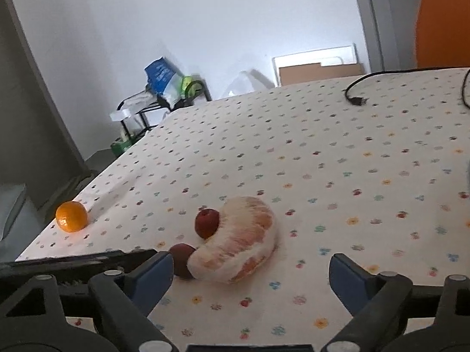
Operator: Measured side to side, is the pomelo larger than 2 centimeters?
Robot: Yes.
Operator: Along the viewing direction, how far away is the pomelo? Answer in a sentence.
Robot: From the look of it, the pomelo is 20.8 centimeters from the camera.
